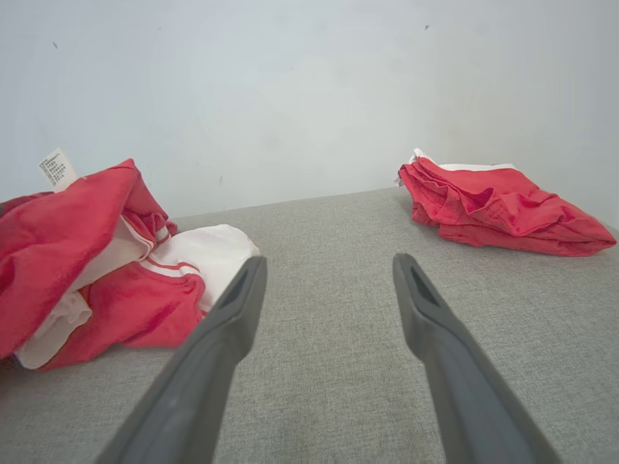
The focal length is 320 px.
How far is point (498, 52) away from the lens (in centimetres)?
52.1

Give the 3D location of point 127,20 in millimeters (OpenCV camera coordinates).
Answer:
(-268, -313, 509)

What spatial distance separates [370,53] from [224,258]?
0.44 meters

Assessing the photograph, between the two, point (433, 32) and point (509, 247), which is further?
point (433, 32)

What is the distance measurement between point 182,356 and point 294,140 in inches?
21.39

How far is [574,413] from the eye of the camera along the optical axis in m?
0.15

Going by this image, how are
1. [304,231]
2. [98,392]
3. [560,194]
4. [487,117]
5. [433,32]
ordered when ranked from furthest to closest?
[560,194] → [487,117] → [433,32] → [304,231] → [98,392]

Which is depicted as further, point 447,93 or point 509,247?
point 447,93

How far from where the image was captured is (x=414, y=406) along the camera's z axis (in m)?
0.17

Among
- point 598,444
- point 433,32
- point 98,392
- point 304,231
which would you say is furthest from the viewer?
point 433,32

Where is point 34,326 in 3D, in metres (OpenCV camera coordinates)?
(-0.164, 0.057, 0.196)

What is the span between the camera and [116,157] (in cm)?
59.1

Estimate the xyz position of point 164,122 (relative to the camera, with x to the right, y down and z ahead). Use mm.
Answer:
(-241, -183, 568)

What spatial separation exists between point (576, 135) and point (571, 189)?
114 mm

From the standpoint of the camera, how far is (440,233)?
0.29 m

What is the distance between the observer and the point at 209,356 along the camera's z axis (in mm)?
73

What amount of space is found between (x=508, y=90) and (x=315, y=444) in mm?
639

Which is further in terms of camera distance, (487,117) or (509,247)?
(487,117)

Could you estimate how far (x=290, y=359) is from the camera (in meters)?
0.20

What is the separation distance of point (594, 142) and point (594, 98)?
0.281 feet

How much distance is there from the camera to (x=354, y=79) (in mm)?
541

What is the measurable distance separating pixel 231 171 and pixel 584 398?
57.6cm

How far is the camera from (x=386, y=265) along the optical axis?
0.904 ft
